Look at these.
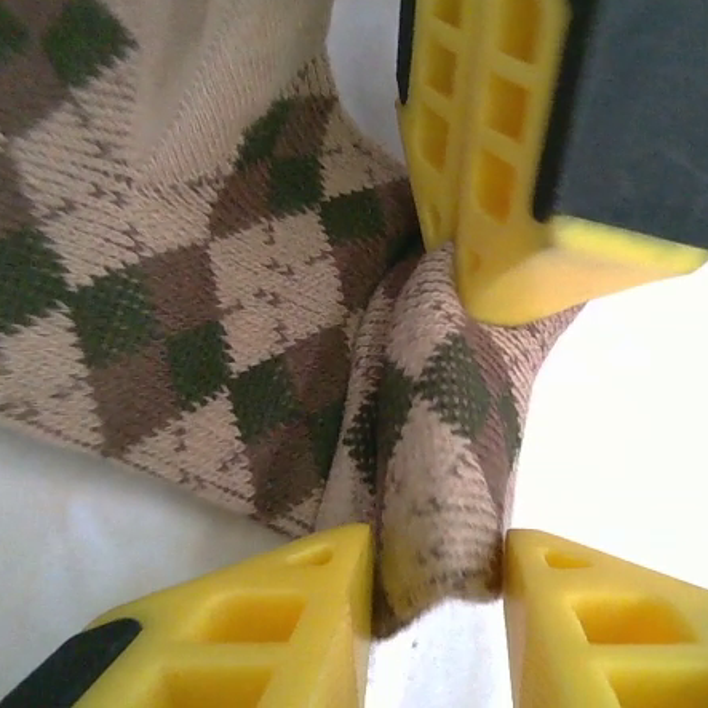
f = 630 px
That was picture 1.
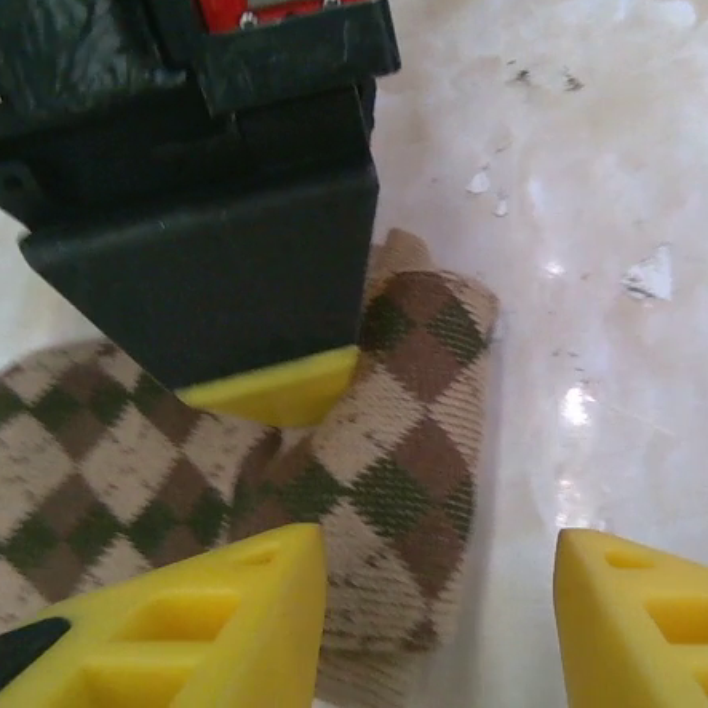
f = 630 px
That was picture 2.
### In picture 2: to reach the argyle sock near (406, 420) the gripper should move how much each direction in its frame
It needs 1 cm left, 0 cm up and 3 cm forward.

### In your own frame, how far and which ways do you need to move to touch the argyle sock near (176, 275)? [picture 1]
That's 4 cm left, 3 cm up and 3 cm forward.

